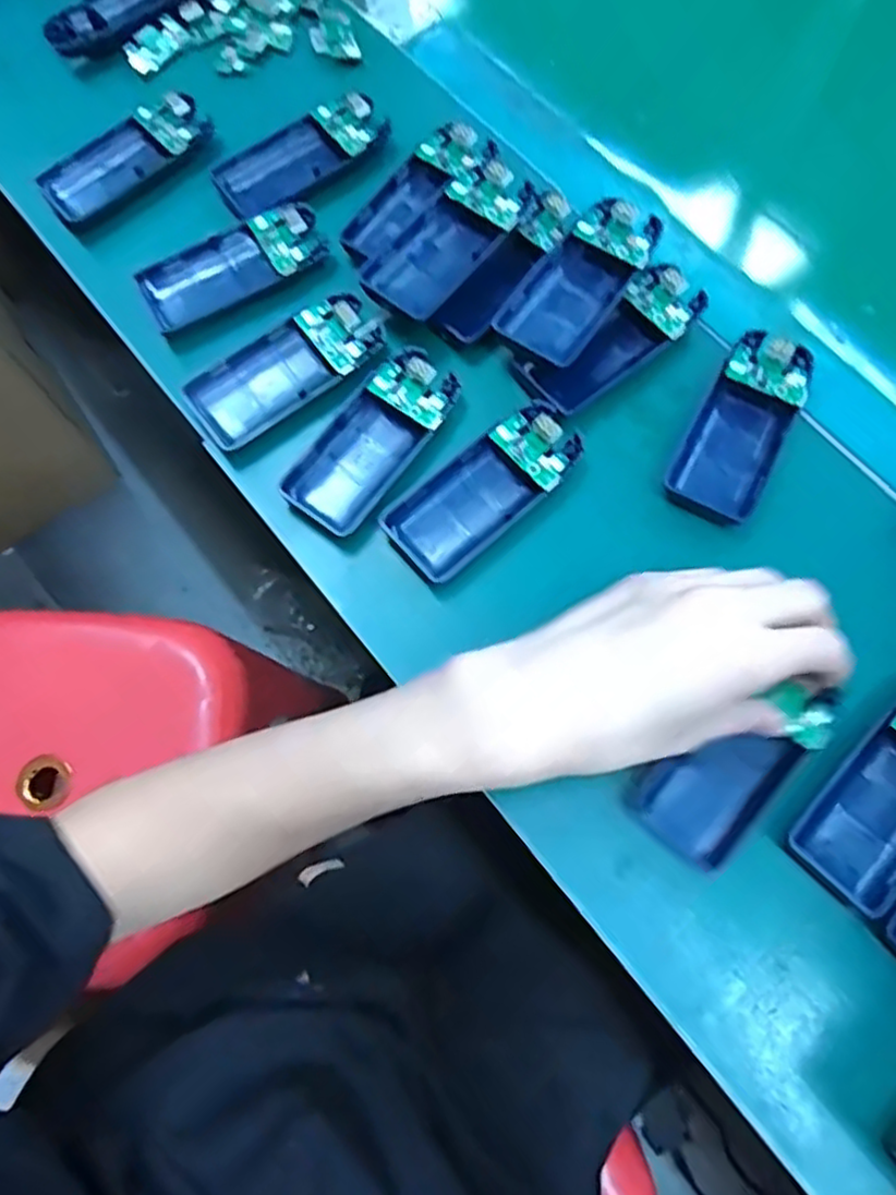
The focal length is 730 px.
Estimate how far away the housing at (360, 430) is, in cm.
36.4
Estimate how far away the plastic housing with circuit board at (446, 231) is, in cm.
38.3
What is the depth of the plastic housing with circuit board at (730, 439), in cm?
36.9
